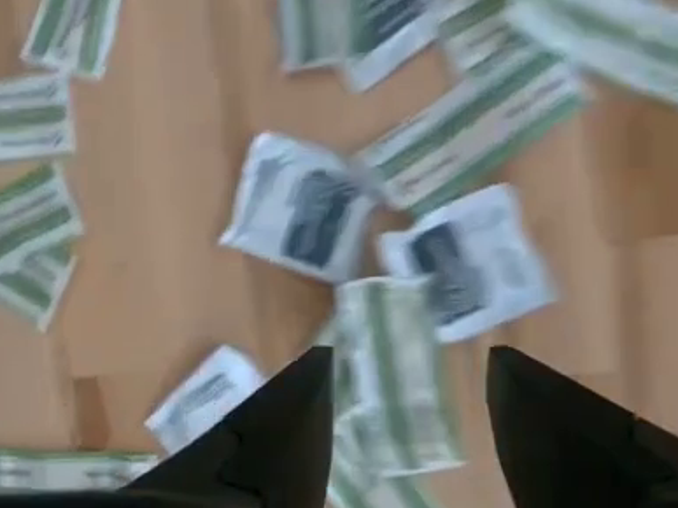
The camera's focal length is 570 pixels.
Prompt: To tow the green-and-white bandage strip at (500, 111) farther from the green-and-white strip packet at (67, 48), which way should the robot drag it, right or left?
Response: right

Prompt: Told to pick the object farther right in the photo, which should the robot choose: the green-and-white strip packet at (67, 48) or the green-and-white bandage strip?
Response: the green-and-white bandage strip

Prompt: To slide the white packet at (465, 244) to the nearest side edge of the photo, which way should it move, right or left?
Response: right

